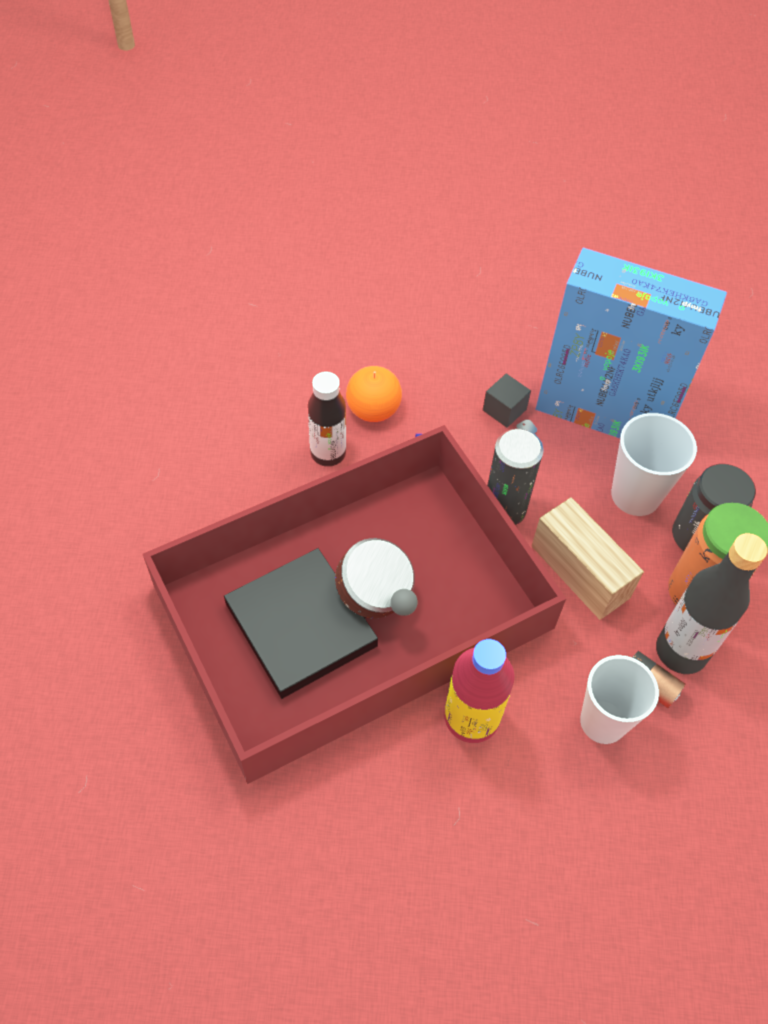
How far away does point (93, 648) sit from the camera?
1.130 meters

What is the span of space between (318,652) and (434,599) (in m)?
0.153

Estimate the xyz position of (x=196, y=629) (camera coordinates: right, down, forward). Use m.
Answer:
(-0.210, 0.131, 1.142)

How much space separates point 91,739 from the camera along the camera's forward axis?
1.076 m

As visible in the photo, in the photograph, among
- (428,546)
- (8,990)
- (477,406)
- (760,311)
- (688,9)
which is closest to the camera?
(8,990)

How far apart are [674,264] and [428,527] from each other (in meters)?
0.577

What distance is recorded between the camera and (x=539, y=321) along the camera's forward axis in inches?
55.23

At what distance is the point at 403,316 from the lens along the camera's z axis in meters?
1.401

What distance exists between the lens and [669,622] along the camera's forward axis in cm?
110.1

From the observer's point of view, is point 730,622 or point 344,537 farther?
point 344,537

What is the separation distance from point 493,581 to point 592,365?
28.3 cm

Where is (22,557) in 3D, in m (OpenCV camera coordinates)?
(-0.420, 0.053, 1.188)

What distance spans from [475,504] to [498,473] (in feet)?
0.246

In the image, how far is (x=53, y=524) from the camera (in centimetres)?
121.2

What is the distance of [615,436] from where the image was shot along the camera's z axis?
4.267 ft

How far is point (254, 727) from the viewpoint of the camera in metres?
1.084

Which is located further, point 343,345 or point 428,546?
point 343,345
